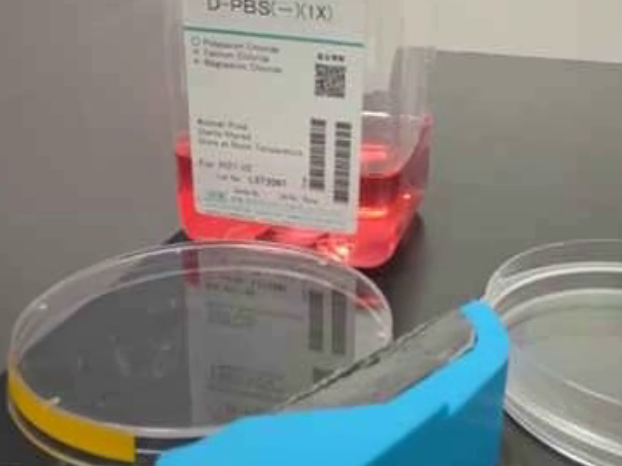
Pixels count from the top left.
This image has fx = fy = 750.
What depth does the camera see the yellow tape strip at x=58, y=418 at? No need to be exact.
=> 17 cm
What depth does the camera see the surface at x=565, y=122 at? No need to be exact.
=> 43 cm
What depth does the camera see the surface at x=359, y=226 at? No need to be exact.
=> 24 cm
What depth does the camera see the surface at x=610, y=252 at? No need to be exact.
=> 26 cm
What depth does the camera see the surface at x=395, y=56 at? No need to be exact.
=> 23 cm
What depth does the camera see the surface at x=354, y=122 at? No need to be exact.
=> 23 cm
